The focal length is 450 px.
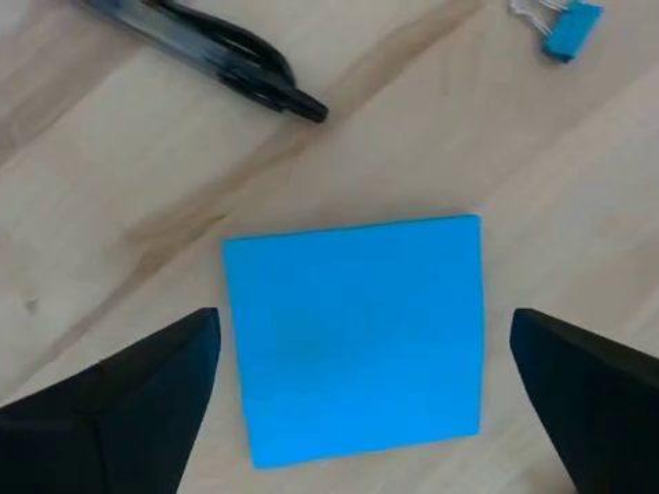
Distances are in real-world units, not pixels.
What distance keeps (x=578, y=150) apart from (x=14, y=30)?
0.536 ft

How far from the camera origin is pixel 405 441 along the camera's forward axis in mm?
147

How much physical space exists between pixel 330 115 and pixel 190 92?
39 mm

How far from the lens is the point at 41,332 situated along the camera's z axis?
125 millimetres

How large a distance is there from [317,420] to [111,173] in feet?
0.313

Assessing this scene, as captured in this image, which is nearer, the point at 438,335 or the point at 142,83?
the point at 142,83

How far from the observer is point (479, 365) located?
5.65 inches

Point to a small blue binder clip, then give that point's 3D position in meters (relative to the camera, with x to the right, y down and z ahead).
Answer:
(560, 29), at (0.067, -0.063, 0.129)

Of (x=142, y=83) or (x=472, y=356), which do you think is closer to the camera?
(x=142, y=83)

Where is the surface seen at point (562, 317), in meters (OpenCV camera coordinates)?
(0.080, 0.024, 0.153)

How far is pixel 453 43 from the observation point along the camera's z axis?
12.8cm

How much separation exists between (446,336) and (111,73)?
0.401ft

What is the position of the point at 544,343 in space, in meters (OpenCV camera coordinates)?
(0.044, 0.020, 0.092)

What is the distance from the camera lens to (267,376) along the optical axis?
0.133m

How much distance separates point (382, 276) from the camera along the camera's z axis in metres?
0.133

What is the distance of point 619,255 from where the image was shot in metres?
0.152

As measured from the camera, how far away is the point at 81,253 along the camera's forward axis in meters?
0.122
